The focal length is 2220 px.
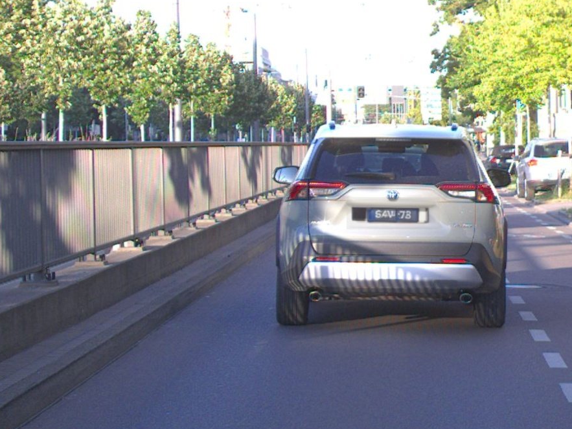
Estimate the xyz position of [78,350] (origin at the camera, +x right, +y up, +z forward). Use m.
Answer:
(-1.34, -0.87, 14.42)

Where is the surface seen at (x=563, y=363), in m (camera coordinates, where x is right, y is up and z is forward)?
(1.92, -1.03, 15.32)

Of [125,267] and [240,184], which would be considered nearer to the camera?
[125,267]

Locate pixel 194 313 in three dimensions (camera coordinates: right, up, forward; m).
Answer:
(-0.78, -0.84, 19.03)

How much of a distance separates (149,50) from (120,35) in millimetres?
1207

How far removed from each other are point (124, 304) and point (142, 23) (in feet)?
176

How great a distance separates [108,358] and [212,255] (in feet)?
32.2

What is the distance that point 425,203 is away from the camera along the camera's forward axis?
16.7 metres

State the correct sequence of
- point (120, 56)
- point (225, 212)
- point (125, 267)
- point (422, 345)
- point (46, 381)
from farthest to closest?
point (120, 56)
point (225, 212)
point (125, 267)
point (422, 345)
point (46, 381)

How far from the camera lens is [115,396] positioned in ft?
43.2

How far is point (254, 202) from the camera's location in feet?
106

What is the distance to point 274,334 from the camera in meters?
17.3

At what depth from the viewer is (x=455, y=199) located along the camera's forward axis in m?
16.7

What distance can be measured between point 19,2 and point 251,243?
23.7 meters

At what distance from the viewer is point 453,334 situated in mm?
17539

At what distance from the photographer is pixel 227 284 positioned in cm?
2197

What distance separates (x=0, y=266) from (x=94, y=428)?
2307 millimetres

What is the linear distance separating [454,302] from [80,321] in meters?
3.12

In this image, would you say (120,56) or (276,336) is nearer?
(276,336)

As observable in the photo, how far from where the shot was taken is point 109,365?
14.1 m

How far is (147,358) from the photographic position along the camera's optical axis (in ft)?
50.6

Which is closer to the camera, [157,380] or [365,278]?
[157,380]

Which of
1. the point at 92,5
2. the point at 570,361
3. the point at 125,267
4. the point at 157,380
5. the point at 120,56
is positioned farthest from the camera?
the point at 120,56
